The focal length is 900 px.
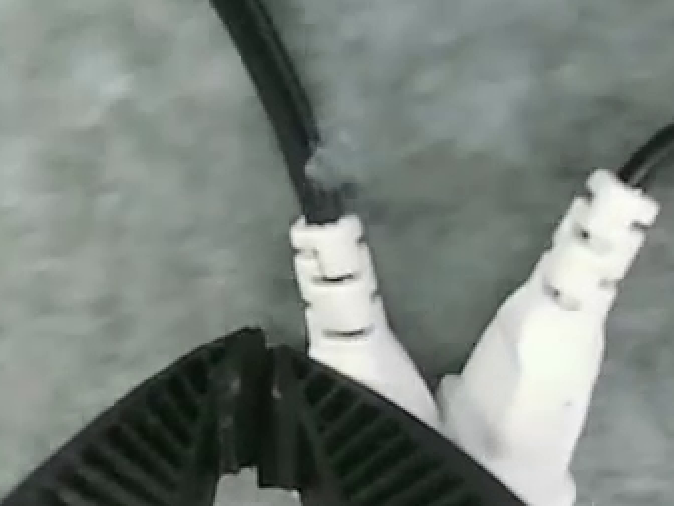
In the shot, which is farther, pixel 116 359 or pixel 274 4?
pixel 116 359

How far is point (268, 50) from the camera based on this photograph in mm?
102

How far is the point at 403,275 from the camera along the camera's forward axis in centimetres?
11.6

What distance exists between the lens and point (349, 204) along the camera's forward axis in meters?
0.112

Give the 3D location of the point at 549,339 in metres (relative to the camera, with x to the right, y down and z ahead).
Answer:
(0.025, 0.010, 0.107)

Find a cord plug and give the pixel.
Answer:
[341, 297]

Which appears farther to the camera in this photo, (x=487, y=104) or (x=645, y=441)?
(x=645, y=441)

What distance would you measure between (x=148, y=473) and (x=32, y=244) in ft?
0.122

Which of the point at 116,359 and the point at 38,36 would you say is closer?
the point at 38,36

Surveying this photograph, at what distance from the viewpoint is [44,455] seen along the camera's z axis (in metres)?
0.138

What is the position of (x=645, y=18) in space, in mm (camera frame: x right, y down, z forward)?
(34, -26, 98)

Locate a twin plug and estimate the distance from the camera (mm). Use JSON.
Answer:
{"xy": [547, 365], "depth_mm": 108}

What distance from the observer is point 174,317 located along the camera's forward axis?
0.404 feet

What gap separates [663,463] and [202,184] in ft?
0.248

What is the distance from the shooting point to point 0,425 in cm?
13.6

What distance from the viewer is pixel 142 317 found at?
12.4 centimetres

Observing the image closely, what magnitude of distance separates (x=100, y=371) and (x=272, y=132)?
0.045 meters

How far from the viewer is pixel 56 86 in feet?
0.353

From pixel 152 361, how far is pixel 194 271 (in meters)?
0.017
